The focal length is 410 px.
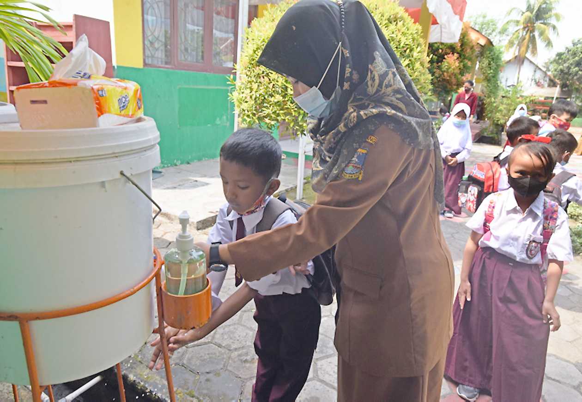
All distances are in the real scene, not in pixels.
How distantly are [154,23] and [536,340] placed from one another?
19.4ft

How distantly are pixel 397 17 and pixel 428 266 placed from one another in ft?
11.3

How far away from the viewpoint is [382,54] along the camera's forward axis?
1.22 meters

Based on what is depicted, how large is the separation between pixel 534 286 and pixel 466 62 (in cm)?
928

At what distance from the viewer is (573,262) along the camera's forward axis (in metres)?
4.57

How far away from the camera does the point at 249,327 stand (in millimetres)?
2865

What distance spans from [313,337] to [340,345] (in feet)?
1.25

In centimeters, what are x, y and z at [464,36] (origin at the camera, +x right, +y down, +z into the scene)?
(416, -394, 977)

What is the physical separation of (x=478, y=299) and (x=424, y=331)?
1.12m

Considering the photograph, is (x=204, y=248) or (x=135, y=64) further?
(x=135, y=64)

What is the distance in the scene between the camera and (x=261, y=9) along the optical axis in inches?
307

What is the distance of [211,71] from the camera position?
6973 millimetres

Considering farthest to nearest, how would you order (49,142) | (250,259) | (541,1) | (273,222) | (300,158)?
(541,1) > (300,158) > (273,222) > (250,259) > (49,142)

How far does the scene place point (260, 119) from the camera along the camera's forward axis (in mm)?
4121

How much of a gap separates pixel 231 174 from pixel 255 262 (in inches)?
15.5

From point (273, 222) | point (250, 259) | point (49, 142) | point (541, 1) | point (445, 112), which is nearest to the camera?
point (49, 142)

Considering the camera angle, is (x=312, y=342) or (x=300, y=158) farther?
(x=300, y=158)

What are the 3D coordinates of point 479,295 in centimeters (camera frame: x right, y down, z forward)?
(104, 52, 225)

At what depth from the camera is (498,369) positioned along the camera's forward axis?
2176mm

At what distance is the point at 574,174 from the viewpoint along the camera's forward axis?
10.1ft

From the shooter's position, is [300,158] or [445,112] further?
[445,112]

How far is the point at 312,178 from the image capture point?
1.47m

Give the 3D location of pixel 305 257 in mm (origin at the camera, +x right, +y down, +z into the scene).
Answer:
(42, 168, 1218)
